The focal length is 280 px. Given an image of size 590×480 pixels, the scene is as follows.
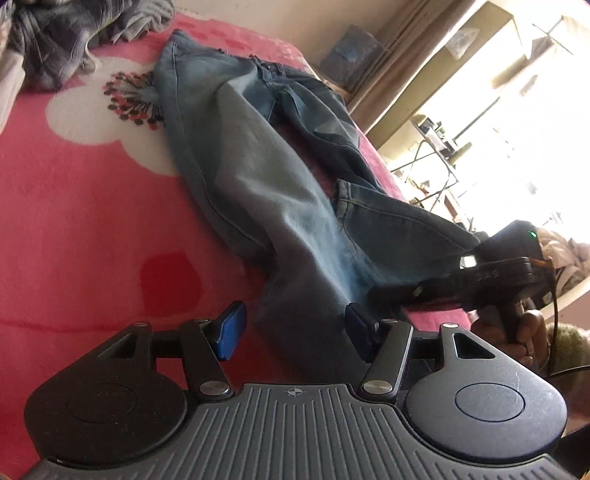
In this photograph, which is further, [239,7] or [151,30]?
[239,7]

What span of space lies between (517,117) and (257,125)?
8.765ft

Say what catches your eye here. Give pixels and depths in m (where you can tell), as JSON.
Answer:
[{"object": "bed", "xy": [74, 221], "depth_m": 0.137}, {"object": "jeans", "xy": [258, 177]}]

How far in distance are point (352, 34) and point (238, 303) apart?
5.929 feet

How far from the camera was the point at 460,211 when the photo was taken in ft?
7.801

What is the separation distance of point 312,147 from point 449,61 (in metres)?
1.816

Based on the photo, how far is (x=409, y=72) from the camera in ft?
4.293

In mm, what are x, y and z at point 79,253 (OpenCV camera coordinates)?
(-131, 6, 131)

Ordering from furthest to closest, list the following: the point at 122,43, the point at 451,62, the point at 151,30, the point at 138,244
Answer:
the point at 451,62
the point at 151,30
the point at 122,43
the point at 138,244

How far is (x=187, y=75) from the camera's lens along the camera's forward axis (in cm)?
27.4

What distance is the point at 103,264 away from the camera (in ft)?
0.456

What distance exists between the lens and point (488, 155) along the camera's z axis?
2001 millimetres

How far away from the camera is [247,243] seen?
0.200m

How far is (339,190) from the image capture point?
295 millimetres

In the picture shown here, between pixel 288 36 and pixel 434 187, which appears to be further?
pixel 434 187

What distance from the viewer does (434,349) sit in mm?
86

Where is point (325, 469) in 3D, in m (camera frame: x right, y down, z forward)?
(0.006, 0.041, 0.038)

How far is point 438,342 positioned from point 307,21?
183.4cm
